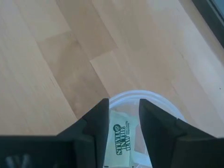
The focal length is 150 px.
The spot at (194, 97) or the held sachet at (121, 136), farther from camera? Tell me briefly.
The spot at (194, 97), I'd say.
Of the spot at (214, 7) and the spot at (43, 27), which one is farther from the camera? Tell me briefly.
Probably the spot at (214, 7).
Estimate, in the real 3D scene, the distance from the held sachet at (121, 136) to the spot at (180, 130). (in meters) Tell me briefly.
Just about 0.12 m.
Taking 0.3 m as the threshold, is the spot at (11, 73) beyond it from the camera?
no
What's the depth of the spot at (100, 135) in this frame, in meters? Tell me briefly.
About 0.07 m from the camera.
